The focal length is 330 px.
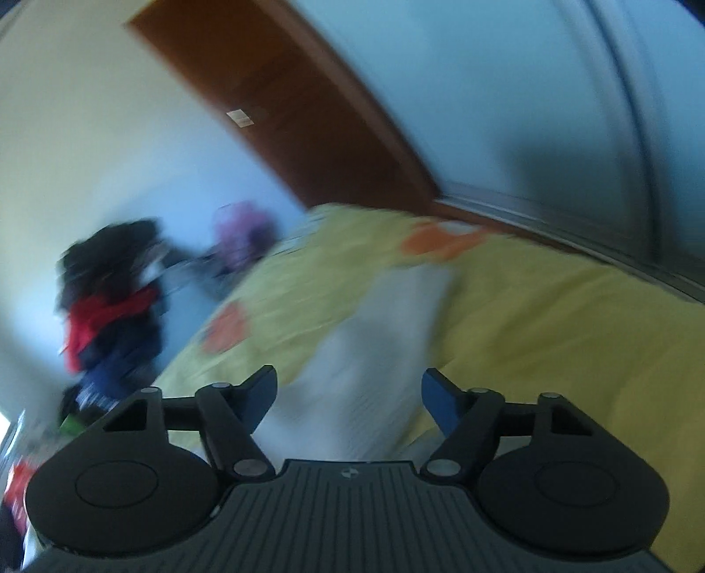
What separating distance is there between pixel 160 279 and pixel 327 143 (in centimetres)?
132.7

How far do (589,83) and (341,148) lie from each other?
186.1cm

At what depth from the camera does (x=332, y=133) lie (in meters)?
1.973

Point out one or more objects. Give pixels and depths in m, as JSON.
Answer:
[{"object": "blurred white sleeve", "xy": [378, 318], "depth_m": 0.259}, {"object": "brown door", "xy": [282, 110], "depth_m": 1.818}]

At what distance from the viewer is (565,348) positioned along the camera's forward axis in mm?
155

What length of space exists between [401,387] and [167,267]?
182.2cm

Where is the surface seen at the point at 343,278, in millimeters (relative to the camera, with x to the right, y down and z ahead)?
(-5, -20, 338)

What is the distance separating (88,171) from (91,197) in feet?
0.585

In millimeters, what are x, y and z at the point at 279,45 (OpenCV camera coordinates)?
(-441, -1613, 1630)

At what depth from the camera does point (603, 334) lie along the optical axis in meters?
0.143

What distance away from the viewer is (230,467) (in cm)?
5.7

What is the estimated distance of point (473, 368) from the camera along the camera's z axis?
0.606 ft

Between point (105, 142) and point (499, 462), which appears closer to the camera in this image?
point (499, 462)

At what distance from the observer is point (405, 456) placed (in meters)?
0.164

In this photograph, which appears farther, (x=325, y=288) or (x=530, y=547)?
(x=325, y=288)

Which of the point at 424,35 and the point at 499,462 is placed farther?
the point at 424,35

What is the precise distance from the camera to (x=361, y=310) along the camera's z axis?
0.281 m

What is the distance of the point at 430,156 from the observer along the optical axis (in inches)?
39.76
